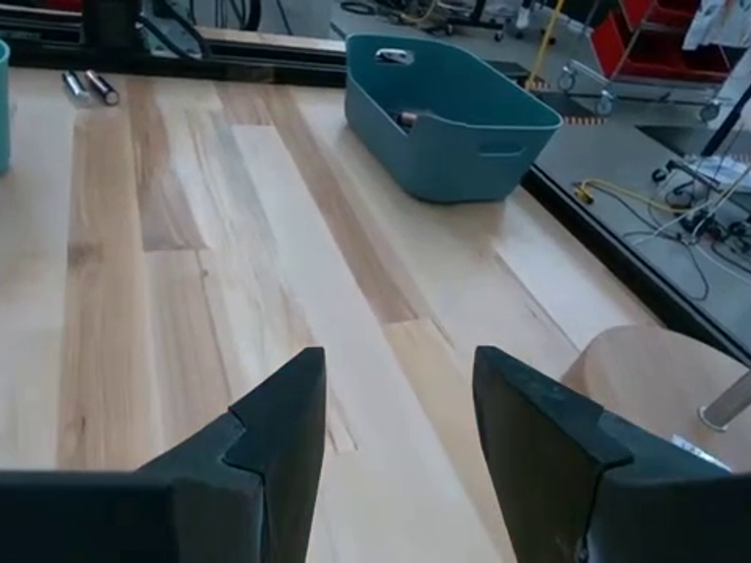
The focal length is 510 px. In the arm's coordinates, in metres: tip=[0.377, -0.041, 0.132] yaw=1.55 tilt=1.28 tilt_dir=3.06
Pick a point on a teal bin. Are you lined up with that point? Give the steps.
Teal bin: at (457, 158)
Where the gripper would land if lowered vertically: below the image
Gap right in the image ≈ 0.092 m
Gap up in the image ≈ 0.305 m
Image right, in the arm's axes = (cos(yaw), sin(yaw)) = (cos(1.55), sin(1.55)) = (0.021, 1.000)
Image up, in the arm's axes = (-sin(yaw), cos(yaw)) = (-1.000, 0.021)
Move = gap right * image right + gap up * image up = 0.092 * (0.021, 1.000) + 0.305 * (-1.000, 0.021) = (-0.303, 0.098) m
Target = tip + move = (0.377, -0.041) + (-0.303, 0.098) = (0.074, 0.057) m
Length of the move = sqrt((-0.303)^2 + 0.098^2) = 0.318 m
Lined up (within 0.02 m)? 0.318 >= 0.02, so no
